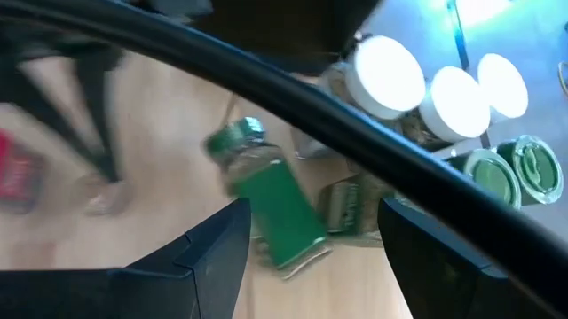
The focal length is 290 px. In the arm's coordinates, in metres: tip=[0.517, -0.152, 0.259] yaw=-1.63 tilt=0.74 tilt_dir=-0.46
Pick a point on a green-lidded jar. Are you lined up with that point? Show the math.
Green-lidded jar: at (267, 199)
Spot straight below the gripper: (263, 225)
Offset right in the picture ≈ 0.002 m
Offset up in the picture ≈ 0.015 m
Picture right, in the arm's axes = (cos(yaw), sin(yaw)) = (cos(-1.63), sin(-1.63)) = (-0.059, -0.998)
Picture up, in the arm's axes = (-sin(yaw), cos(yaw)) = (0.998, -0.059)
Move = offset right × picture right + offset up × picture up = 0.002 × (-0.059, -0.998) + 0.015 × (0.998, -0.059) = (0.015, -0.003) m
Target = tip + move = (0.517, -0.152) + (0.015, -0.003) = (0.532, -0.155) m
Length of the move = √(0.015² + (-0.003)²) = 0.015 m
Lined up (within 0.02 m)? 0.015 < 0.02, so yes
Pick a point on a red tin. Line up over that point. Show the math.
Red tin: at (16, 178)
Spot straight below the gripper: (263, 225)
Offset right in the picture ≈ -0.191 m
Offset up in the picture ≈ 0.045 m
Picture right, in the arm's axes = (cos(yaw), sin(yaw)) = (cos(-1.63), sin(-1.63)) = (-0.059, -0.998)
Picture up, in the arm's axes = (-sin(yaw), cos(yaw)) = (0.998, -0.059)
Move = offset right × picture right + offset up × picture up = -0.191 × (-0.059, -0.998) + 0.045 × (0.998, -0.059) = (0.056, 0.188) m
Target = tip + move = (0.517, -0.152) + (0.056, 0.188) = (0.573, 0.036) m
Length of the move = √(0.056² + 0.188²) = 0.196 m
Lined up before moving (within 0.02 m)? 0.196 ≥ 0.02, so no
